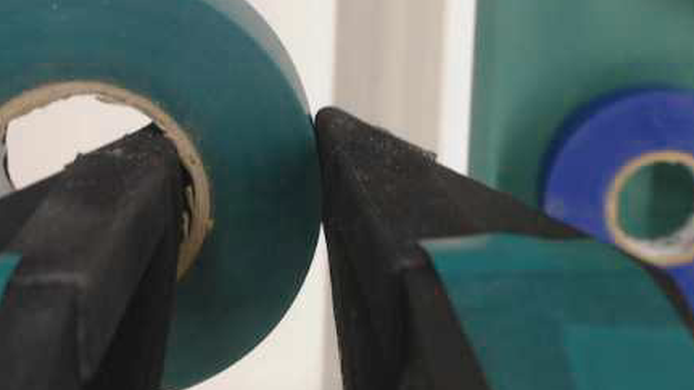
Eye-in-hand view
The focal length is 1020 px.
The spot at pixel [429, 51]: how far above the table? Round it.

about 3 centimetres

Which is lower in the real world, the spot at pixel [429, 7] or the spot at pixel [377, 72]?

the spot at pixel [377, 72]

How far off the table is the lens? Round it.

about 35 centimetres

